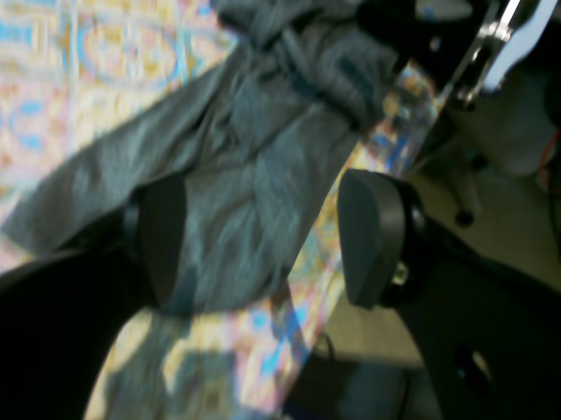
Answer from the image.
1. I wonder if the spot at [305, 374] is further away from the camera than the spot at [288, 155]. (yes/no)
no
2. Let me know the depth of the spot at [310, 353]. Reply in plain English.
245 mm.
3. Is the spot at [118, 389] or is the spot at [77, 146] the farther one from the camera? Reply in plain English.
The more distant is the spot at [77, 146].
4. Report the depth value at the spot at [5, 170]. Reply in plain English.
That's 206 mm.
